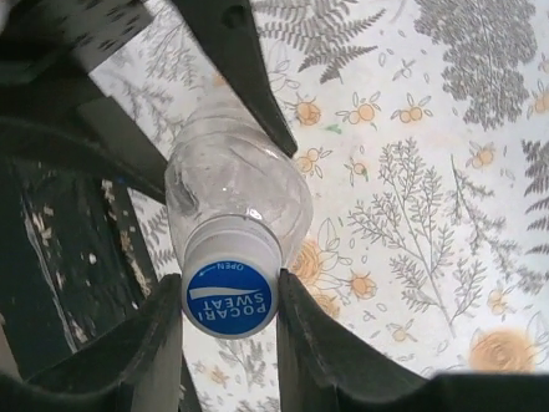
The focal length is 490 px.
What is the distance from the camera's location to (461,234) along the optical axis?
1.245ft

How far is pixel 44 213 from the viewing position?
1.288 ft

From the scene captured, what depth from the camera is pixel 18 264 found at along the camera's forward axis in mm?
391

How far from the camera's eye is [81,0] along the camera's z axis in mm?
133

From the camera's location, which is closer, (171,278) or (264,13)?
(171,278)

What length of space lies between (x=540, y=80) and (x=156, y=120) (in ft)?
0.953

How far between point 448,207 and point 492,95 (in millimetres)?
88

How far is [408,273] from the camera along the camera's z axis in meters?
0.381

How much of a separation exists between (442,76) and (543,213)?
4.98 inches

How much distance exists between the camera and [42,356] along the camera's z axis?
0.392 metres

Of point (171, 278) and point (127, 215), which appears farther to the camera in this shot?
point (127, 215)

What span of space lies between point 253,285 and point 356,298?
259 millimetres

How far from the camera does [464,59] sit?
0.377 metres

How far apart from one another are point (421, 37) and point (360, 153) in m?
0.097

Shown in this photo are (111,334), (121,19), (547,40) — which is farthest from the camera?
(547,40)

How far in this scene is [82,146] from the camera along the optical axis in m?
0.167

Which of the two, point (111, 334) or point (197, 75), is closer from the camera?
point (111, 334)

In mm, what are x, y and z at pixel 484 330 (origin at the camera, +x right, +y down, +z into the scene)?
(159, 95, 381)

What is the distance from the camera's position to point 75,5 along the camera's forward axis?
5.26 inches

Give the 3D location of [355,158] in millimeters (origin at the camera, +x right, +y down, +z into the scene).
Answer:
(61, -36, 381)

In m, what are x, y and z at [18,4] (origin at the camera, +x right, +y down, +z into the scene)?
(-0.064, -0.050, 0.118)

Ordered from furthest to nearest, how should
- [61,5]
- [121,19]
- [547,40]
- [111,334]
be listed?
1. [547,40]
2. [121,19]
3. [61,5]
4. [111,334]
